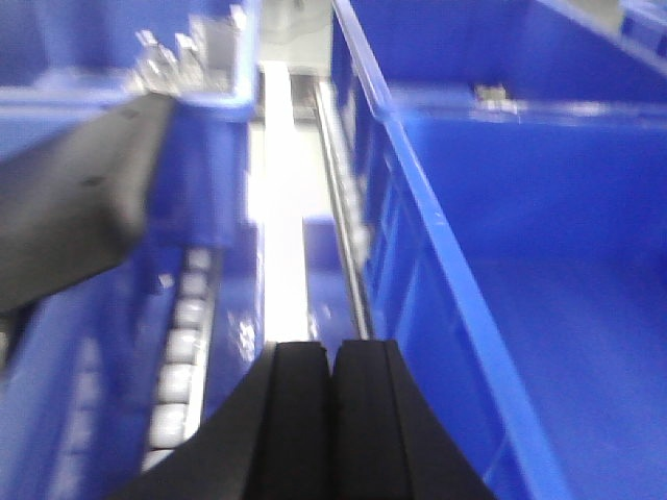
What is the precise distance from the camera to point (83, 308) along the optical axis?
29.7 centimetres

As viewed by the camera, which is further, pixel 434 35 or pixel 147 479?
pixel 434 35

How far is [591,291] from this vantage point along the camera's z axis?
1.774ft

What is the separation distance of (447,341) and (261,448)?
247 mm

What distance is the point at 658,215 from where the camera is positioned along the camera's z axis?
540 millimetres

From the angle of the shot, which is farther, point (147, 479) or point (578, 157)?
point (578, 157)

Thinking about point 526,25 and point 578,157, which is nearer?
point 578,157

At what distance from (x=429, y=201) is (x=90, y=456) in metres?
0.271

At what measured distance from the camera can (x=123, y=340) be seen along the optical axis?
0.391 m

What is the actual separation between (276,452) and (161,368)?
381 millimetres

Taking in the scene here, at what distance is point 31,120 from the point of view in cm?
41.6

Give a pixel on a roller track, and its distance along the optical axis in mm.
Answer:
[179,355], 446 mm

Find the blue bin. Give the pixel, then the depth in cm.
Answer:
(542, 271), 56.2 cm

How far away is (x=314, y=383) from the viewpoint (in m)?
0.099

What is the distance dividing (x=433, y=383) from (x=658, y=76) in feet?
1.589

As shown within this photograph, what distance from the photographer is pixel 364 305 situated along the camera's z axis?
1.701ft

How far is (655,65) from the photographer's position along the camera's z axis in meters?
0.602

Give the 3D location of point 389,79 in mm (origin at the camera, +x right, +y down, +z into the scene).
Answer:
(127, -275, 959)

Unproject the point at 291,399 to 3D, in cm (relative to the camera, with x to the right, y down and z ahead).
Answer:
(-0.5, 3.1, 9.4)
